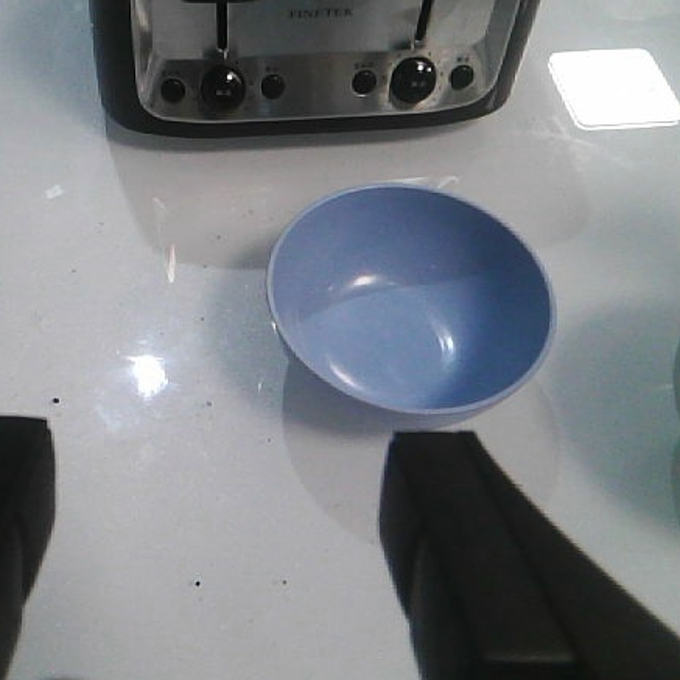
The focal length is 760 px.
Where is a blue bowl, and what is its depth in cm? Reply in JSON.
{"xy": [406, 296], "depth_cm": 41.9}
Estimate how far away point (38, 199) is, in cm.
47.0
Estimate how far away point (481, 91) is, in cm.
47.3
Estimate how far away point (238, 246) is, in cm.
45.0
